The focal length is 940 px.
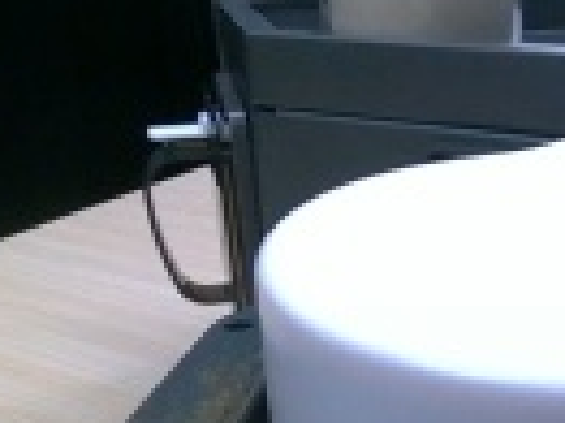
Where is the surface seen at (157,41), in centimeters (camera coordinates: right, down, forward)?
(-20.2, -29.2, 177.0)

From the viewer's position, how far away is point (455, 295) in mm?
68

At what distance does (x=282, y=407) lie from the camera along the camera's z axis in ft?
0.248

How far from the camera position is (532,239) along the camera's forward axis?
7.7 cm

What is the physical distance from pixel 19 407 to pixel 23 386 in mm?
18

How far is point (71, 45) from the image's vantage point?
66.36 inches

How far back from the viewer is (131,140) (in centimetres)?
179.5

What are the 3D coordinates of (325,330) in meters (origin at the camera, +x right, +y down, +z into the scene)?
(0.003, 0.008, 0.068)

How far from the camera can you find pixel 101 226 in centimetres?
64.1

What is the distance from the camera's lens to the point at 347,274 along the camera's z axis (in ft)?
0.243

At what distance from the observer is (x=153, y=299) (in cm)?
52.0

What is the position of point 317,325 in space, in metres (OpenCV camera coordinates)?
(0.003, 0.008, 0.069)

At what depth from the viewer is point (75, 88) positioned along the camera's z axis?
5.599 ft
